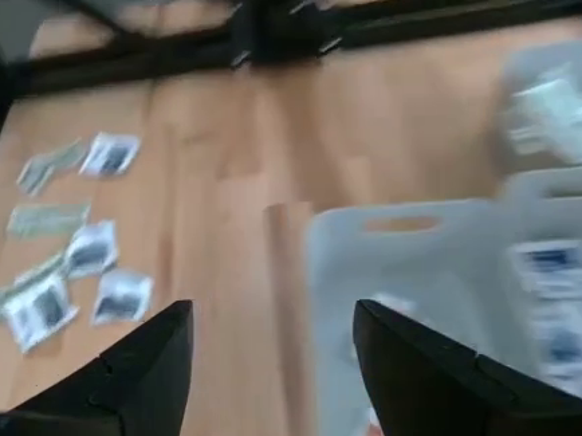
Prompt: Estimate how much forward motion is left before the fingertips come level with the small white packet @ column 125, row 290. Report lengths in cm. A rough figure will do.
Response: 25 cm in the pointing direction.

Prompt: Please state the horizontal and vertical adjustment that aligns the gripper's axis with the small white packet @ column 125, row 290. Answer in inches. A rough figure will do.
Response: Shift 4 in left and 5 in down.

